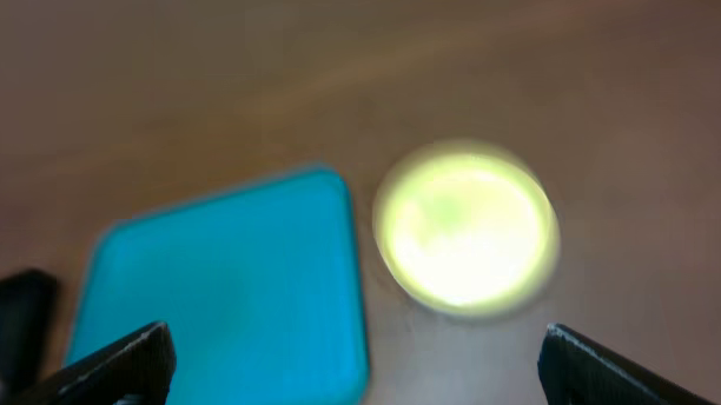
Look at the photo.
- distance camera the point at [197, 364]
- 18.2 inches
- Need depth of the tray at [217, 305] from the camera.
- 19.5 inches
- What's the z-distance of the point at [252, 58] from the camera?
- 25.2 inches
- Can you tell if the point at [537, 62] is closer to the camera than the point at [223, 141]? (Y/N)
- Y
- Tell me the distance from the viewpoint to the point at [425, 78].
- 22.8 inches
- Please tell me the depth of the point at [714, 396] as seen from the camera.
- 12.2 inches
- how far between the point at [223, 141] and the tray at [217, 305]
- 11.6 inches
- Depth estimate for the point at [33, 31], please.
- 22.3 inches
